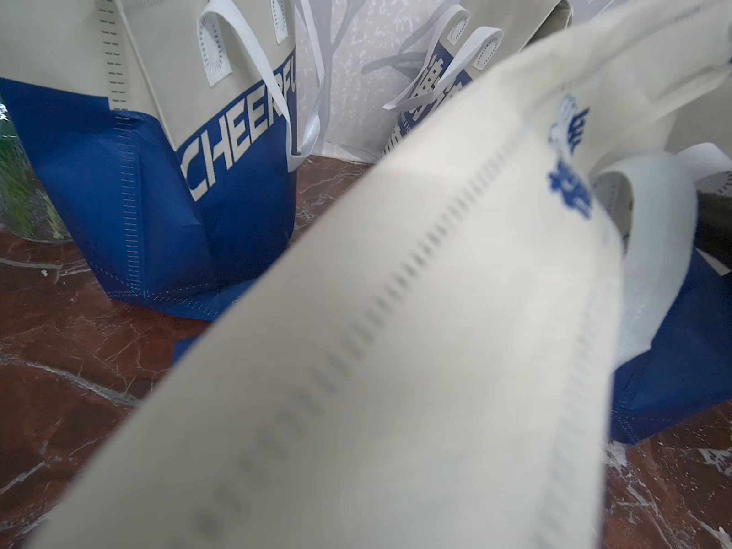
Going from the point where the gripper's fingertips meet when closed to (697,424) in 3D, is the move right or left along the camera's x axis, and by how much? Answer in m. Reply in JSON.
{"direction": "right", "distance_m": 0.369}

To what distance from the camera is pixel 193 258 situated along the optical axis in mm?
217

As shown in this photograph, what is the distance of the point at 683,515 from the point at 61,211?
1.815ft

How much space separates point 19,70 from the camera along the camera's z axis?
142 mm

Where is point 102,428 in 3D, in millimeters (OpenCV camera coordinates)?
(-195, 107, 219)

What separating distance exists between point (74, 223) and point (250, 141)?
135 millimetres

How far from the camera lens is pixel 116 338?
261 millimetres

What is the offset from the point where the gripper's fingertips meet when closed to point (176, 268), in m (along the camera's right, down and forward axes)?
(-0.138, -0.055, 0.129)

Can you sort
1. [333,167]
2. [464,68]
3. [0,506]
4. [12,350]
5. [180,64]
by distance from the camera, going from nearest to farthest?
[180,64] → [0,506] → [12,350] → [464,68] → [333,167]

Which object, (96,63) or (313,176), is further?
(313,176)

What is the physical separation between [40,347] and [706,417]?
67.3 centimetres

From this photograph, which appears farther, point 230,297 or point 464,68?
point 464,68

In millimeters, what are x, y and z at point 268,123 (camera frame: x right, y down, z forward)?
(-77, -111, 237)

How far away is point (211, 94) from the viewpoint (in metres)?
0.18

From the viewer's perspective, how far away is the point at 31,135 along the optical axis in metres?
0.17

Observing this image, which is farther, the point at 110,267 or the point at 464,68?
the point at 464,68

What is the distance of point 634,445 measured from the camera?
31.9 cm

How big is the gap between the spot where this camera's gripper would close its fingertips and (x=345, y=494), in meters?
0.05

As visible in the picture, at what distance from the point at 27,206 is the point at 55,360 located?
0.15 metres

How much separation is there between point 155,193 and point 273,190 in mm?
90

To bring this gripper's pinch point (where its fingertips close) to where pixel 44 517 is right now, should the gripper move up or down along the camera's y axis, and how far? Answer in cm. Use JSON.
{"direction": "down", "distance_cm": 9.2}

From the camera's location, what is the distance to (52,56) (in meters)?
0.14

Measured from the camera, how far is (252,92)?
0.21 meters

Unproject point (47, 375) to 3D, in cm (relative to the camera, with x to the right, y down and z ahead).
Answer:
(-25.1, 7.5, 23.1)

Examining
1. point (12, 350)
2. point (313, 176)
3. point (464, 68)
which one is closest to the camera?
point (12, 350)

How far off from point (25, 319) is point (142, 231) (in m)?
0.16

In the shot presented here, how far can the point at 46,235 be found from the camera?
11.67 inches
